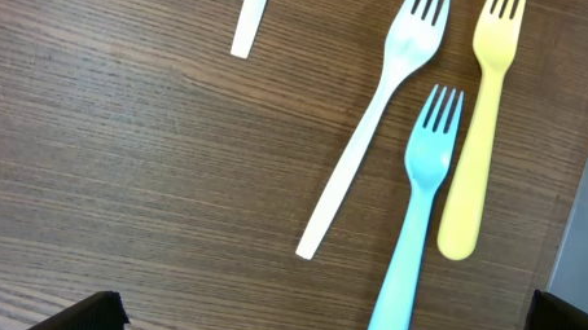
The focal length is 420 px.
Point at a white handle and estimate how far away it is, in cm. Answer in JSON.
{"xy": [350, 161], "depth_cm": 22.6}
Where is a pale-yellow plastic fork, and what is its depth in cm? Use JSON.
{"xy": [500, 20], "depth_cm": 23.3}
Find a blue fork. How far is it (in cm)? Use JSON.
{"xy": [428, 155], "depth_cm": 22.8}
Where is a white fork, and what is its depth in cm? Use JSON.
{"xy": [417, 29], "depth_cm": 22.0}
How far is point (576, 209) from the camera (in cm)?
24.3
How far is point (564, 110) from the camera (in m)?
0.24
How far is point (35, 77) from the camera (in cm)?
20.9
